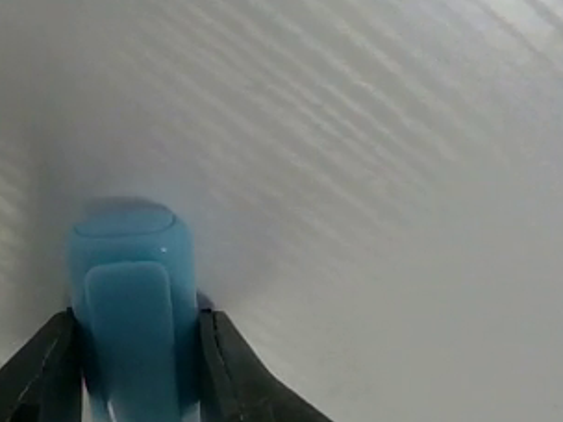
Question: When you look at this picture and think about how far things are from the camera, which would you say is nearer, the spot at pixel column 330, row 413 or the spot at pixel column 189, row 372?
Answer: spot at pixel column 189, row 372

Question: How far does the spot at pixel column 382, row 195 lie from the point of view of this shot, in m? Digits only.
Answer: 0.144

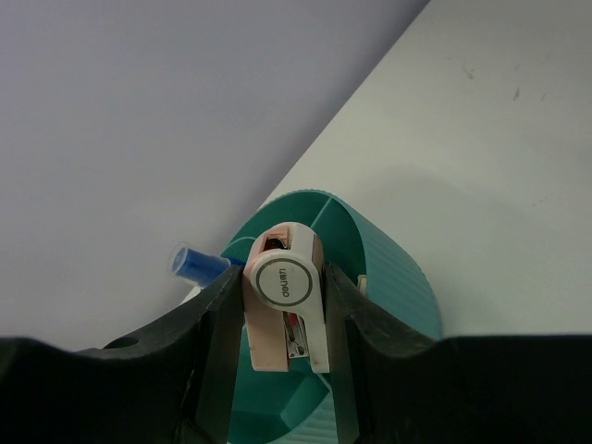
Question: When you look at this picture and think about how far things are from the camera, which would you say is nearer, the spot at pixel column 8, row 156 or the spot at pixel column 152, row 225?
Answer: spot at pixel column 8, row 156

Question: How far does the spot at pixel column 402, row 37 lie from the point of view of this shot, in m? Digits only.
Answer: 0.390

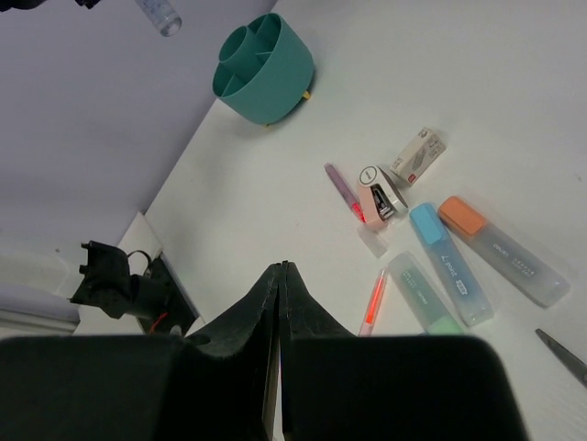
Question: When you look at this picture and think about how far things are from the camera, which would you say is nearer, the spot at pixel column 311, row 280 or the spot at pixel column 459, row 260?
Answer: spot at pixel column 459, row 260

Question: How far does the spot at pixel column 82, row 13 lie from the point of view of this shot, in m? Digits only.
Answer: 0.610

